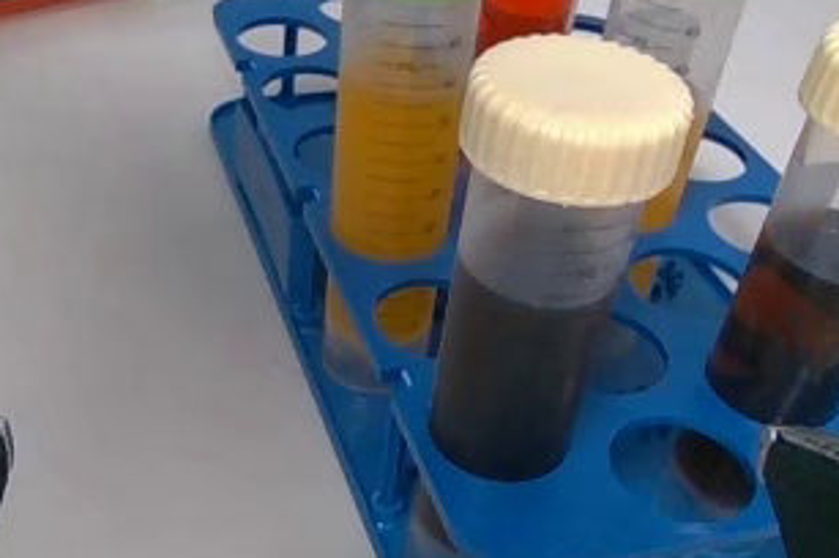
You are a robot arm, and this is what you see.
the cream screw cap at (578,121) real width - 3 centimeters
